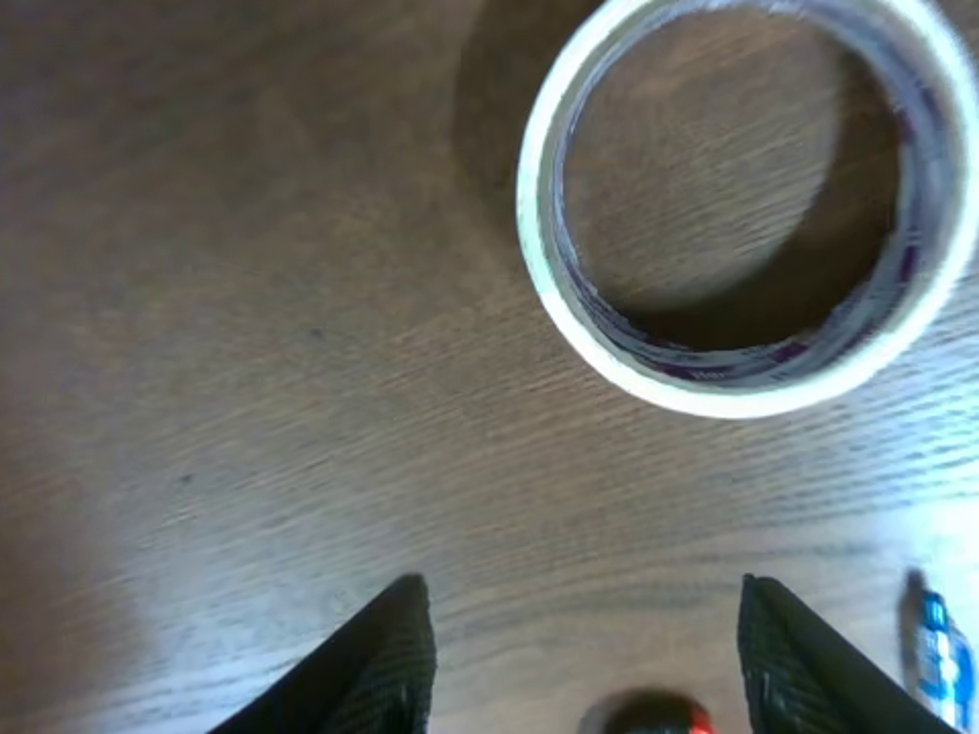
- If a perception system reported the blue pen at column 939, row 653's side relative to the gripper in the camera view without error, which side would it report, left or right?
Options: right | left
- right
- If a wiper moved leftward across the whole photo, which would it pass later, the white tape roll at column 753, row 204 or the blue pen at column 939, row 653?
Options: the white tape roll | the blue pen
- the white tape roll
